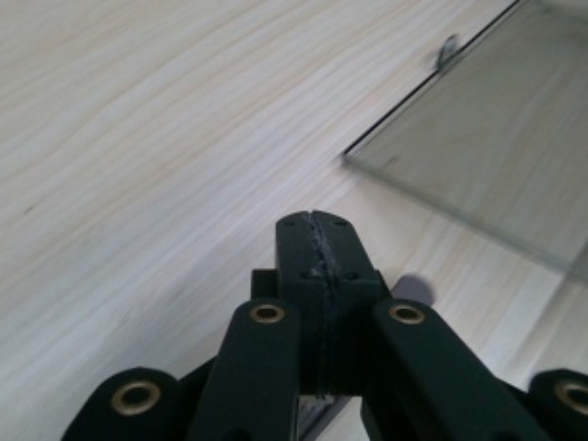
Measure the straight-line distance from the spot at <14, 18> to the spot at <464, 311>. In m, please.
~0.245 meters

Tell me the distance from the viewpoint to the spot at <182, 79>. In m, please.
~0.192 meters

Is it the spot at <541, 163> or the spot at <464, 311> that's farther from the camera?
the spot at <541, 163>

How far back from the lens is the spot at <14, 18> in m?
~0.198 meters

